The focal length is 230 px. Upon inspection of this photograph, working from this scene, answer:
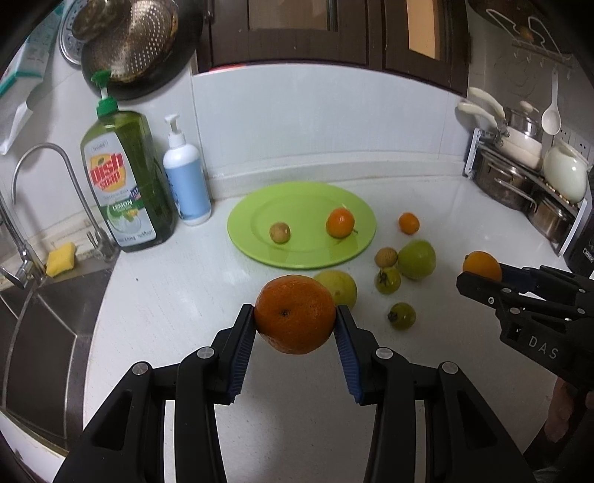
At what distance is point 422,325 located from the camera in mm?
208

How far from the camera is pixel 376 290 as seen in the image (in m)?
0.25

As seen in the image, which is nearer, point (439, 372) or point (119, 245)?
point (439, 372)

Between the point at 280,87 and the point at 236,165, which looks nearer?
the point at 280,87

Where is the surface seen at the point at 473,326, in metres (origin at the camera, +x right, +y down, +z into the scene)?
(0.211, 0.087, 0.196)

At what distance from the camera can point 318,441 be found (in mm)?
134

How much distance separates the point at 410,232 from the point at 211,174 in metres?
0.36

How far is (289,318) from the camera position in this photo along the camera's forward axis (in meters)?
0.10

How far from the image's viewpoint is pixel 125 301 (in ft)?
0.78

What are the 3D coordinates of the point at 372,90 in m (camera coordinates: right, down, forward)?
(0.158, -0.326, 0.357)

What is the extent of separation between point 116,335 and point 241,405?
0.18 m

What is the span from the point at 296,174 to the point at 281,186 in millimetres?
51

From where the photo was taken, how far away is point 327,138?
41.2 cm

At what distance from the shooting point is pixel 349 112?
0.38m

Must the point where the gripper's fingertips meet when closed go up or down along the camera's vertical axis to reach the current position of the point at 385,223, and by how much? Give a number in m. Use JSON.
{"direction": "up", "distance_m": 0.081}

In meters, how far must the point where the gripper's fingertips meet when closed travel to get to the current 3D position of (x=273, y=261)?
0.14

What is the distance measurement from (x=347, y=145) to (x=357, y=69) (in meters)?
0.17

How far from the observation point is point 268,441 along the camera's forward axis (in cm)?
13.4

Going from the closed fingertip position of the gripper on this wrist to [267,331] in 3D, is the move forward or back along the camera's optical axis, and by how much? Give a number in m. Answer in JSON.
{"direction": "back", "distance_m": 0.028}

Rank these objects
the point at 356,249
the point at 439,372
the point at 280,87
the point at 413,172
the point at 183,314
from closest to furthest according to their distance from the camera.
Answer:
the point at 439,372 → the point at 183,314 → the point at 356,249 → the point at 280,87 → the point at 413,172

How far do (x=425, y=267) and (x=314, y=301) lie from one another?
0.19 m

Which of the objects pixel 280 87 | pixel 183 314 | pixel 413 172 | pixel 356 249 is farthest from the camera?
pixel 413 172

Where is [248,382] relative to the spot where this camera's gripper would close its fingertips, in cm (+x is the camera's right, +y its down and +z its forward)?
(-4.0, 8.0, 4.5)

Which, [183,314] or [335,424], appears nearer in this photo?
[335,424]

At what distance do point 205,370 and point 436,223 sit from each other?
41.1 centimetres

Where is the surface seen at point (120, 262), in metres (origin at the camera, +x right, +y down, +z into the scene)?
(-0.287, 0.017, 0.297)

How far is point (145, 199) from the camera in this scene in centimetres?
27.0
